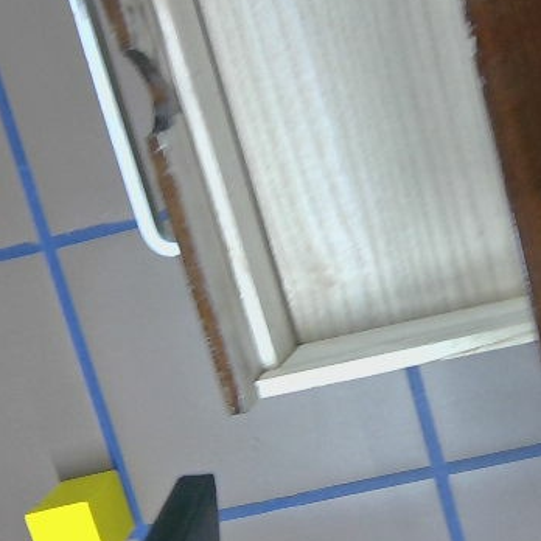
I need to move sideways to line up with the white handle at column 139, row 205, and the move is 14.0 centimeters left.
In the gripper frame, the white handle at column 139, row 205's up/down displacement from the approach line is 4.4 centimeters up.
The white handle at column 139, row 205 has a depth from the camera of 38.3 centimeters.
